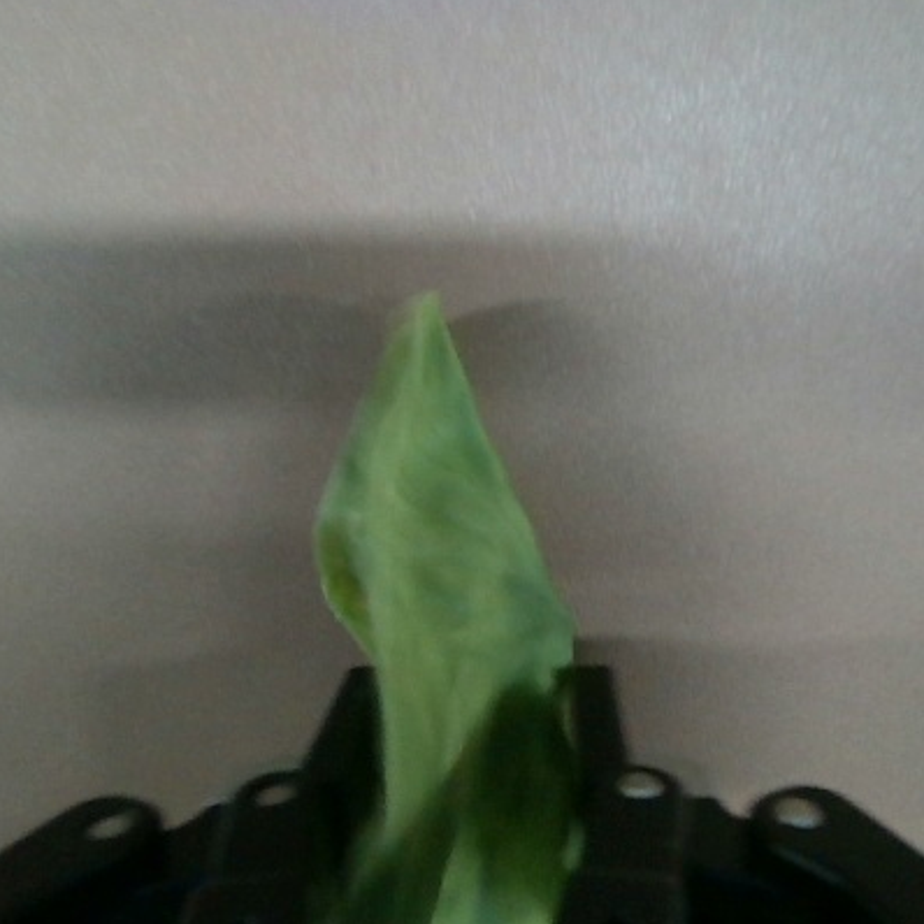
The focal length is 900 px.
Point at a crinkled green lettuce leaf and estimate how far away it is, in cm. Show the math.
Pixel: (428, 553)
Edge pixels: (340, 618), (570, 615)
Apparent size = sqrt((570 - 340)^2 + (618 - 615)^2) = 230 px
True size ≈ 3.6 cm
Distance = focal length * true size / apparent size = 900 * 3.6 / 230 = 14.1 cm
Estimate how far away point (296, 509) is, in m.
0.16
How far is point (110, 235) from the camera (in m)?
0.15
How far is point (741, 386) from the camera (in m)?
0.15
